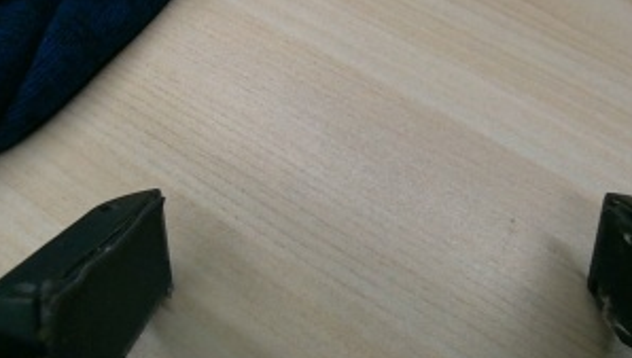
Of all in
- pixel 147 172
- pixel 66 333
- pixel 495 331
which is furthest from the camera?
pixel 147 172

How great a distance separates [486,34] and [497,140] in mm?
35

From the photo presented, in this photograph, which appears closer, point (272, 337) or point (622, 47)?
point (272, 337)

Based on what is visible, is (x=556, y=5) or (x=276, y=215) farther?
(x=556, y=5)

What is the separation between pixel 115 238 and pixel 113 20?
8.2 centimetres

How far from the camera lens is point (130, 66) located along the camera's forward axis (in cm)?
13.2

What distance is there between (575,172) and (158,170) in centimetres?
10.5

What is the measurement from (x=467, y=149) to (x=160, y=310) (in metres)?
0.083

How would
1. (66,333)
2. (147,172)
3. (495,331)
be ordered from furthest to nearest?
(147,172) > (495,331) > (66,333)

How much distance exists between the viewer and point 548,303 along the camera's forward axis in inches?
3.90

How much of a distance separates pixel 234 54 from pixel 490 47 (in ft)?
0.239

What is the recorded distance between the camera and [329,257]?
10.6 cm

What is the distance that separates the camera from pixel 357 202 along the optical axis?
11.2 cm

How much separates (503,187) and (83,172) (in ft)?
0.344

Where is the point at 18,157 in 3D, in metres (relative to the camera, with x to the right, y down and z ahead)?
(-0.076, -0.005, 0.121)

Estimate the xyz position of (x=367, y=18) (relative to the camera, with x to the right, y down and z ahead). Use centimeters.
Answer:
(1.5, -4.7, 13.5)

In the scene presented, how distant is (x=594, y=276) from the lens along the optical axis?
0.296ft

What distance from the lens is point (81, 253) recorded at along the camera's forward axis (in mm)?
65

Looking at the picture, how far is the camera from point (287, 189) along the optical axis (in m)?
0.114

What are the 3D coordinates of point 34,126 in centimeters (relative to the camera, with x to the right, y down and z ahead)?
(-7.2, -1.4, 12.2)

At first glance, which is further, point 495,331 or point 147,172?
point 147,172

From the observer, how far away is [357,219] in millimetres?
110

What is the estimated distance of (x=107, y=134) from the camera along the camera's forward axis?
123 millimetres
